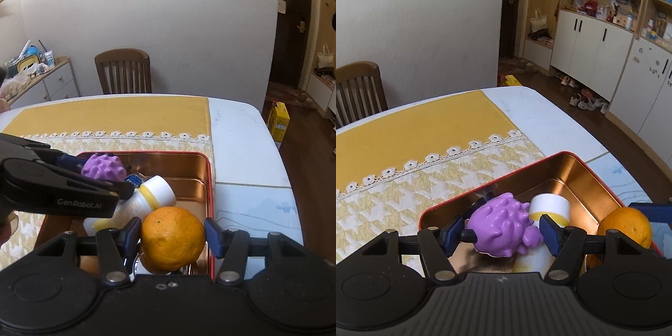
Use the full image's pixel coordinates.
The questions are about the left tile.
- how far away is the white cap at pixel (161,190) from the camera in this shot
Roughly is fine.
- 0.22 meters.
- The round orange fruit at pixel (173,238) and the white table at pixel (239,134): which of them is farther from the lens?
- The white table.
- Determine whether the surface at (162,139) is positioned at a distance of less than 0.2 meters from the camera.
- No.
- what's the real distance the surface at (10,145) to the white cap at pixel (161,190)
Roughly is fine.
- 0.17 meters.
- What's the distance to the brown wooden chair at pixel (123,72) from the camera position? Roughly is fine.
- 1.06 meters.
